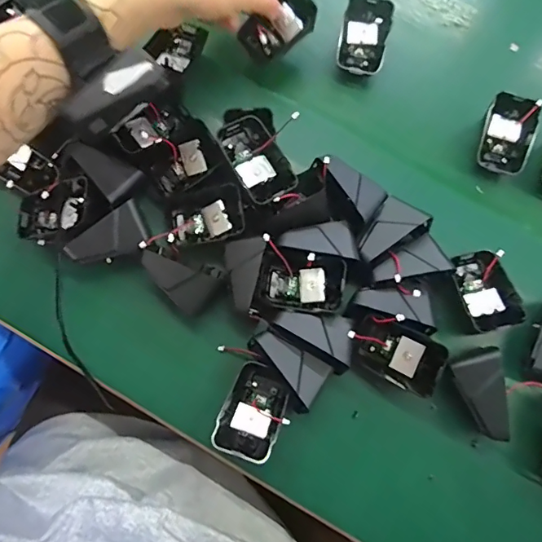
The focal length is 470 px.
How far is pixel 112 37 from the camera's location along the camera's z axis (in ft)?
1.077

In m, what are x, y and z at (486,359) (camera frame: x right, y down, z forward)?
(0.166, 0.068, 0.362)

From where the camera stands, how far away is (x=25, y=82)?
0.937 feet

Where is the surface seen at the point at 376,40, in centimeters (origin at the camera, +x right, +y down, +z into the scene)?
(10.1, -22.1, 43.8)

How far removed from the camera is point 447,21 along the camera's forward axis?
0.473 m

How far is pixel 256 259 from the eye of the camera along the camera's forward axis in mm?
365

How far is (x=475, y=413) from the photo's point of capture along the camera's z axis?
35.9cm

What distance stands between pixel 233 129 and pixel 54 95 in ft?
0.436

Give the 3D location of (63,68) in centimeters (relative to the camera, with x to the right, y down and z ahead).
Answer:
(-13.6, -13.2, 30.3)

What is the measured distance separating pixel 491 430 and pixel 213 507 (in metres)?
0.245

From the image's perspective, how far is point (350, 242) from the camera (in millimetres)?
375

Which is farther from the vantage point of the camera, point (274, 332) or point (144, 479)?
point (144, 479)

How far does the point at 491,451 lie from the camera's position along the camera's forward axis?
38.8 cm

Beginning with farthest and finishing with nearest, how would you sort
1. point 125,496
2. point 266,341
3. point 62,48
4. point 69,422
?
point 69,422
point 125,496
point 266,341
point 62,48

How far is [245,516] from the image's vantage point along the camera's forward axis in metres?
0.439

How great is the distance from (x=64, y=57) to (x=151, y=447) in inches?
13.64

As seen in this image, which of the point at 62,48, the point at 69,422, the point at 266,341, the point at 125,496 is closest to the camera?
the point at 62,48

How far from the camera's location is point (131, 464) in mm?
455

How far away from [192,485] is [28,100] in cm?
33.7

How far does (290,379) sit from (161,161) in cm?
21.7

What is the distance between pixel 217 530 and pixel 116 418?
0.150 metres

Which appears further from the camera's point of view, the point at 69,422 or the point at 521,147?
the point at 69,422

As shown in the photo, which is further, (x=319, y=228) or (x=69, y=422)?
(x=69, y=422)
